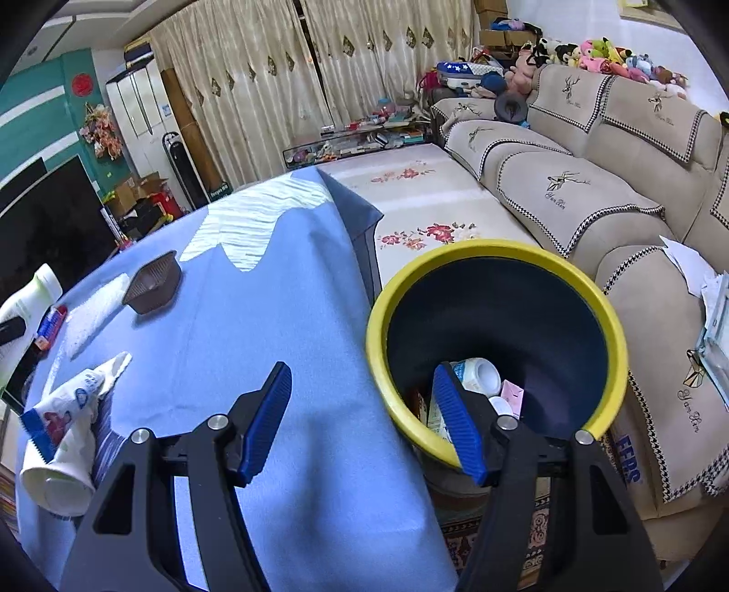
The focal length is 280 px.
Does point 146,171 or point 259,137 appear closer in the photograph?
point 146,171

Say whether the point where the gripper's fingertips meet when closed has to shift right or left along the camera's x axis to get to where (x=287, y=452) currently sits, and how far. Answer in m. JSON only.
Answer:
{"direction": "left", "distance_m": 0.040}

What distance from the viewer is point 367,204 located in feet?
1.376

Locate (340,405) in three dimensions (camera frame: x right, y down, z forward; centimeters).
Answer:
(-1.2, 5.7, 14.1)

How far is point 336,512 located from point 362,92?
2845 mm

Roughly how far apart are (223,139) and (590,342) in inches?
116.23

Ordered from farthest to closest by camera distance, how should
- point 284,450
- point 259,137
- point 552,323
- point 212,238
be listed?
point 259,137 → point 212,238 → point 552,323 → point 284,450

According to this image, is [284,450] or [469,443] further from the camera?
[284,450]

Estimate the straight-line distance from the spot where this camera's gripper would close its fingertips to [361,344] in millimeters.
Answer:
48

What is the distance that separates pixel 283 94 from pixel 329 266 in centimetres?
266.6

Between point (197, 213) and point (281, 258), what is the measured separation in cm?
20.2

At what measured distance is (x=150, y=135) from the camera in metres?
1.577

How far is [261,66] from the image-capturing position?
1.745m

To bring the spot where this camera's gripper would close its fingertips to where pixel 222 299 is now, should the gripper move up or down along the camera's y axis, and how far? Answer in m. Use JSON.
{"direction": "up", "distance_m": 0.035}

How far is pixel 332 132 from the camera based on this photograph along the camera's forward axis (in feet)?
7.235

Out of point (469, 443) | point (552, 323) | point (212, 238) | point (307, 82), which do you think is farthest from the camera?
point (307, 82)

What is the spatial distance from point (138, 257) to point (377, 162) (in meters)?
1.840

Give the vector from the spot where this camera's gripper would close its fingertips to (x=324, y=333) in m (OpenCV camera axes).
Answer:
(-0.025, -0.014, 0.047)

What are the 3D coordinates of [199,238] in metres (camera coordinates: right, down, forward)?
(-0.204, -0.075, 0.305)

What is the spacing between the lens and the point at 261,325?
0.628 feet

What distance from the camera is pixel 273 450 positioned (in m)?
0.128

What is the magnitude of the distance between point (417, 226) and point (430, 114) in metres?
1.470

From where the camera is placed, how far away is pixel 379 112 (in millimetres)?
2119

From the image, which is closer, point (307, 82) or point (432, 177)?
point (432, 177)

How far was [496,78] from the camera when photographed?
1358 millimetres

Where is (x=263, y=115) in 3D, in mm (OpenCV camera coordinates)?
(-911, -1698, 2079)

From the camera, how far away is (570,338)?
0.235 m
